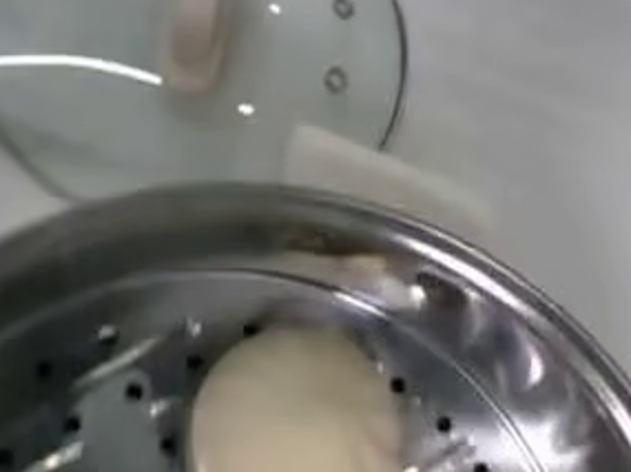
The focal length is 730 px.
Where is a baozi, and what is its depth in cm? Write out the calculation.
Position in the image: (291, 444)
Endpoints: (187, 436), (406, 436)
Size in pixels = 406 - 187 = 219 px
Actual size ≈ 7.5 cm
Depth = focal length · actual size / size in pixels = 730 · 7.5 / 219 = 25.0 cm
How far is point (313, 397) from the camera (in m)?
0.24
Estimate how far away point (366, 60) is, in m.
0.48
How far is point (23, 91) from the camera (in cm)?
42.7
